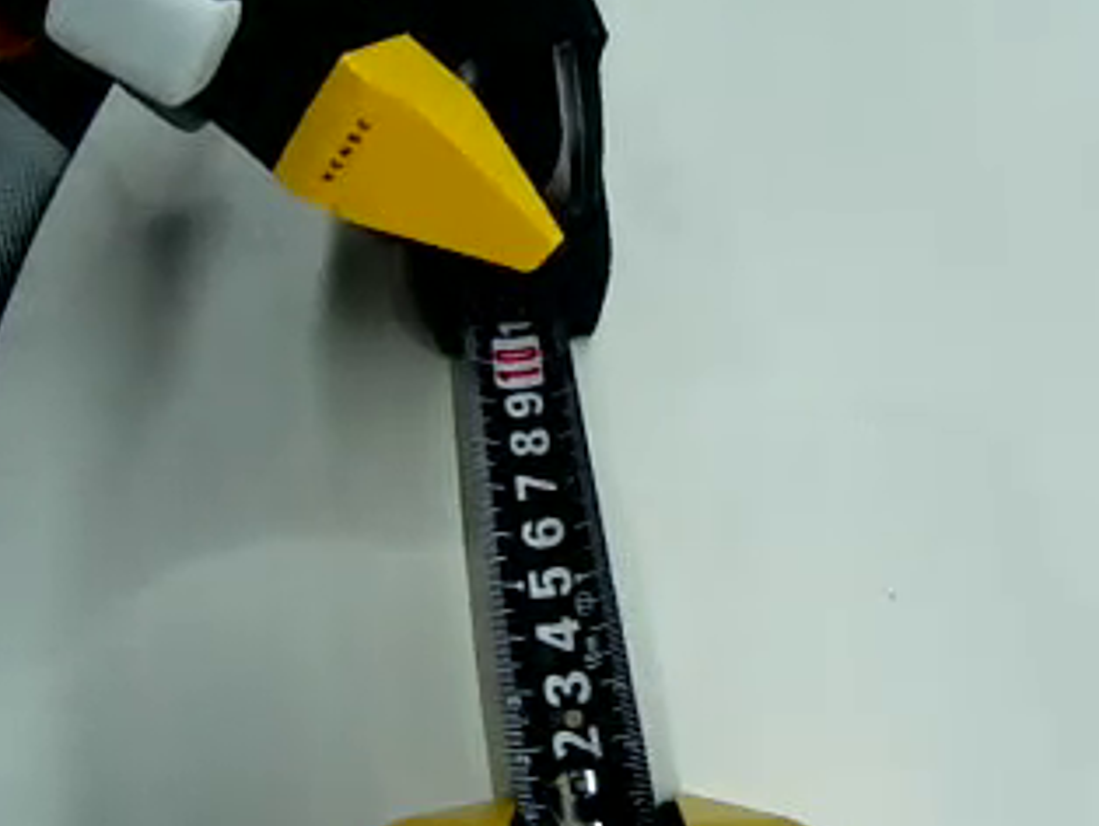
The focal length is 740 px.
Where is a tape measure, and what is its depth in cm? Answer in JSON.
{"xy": [558, 677], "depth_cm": 11.7}
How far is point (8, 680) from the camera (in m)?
0.134
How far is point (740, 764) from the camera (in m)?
0.127
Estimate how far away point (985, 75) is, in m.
0.237
